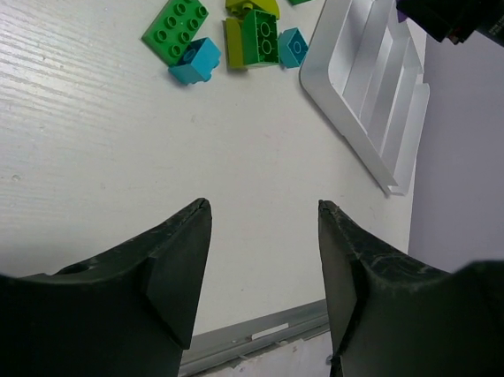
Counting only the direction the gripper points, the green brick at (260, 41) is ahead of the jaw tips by 21.7 cm.
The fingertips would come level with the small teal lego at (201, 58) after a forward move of 16.5 cm.
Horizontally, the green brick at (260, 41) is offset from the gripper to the left.
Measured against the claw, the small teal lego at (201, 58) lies left.
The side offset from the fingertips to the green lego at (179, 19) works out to 7.7 cm left.
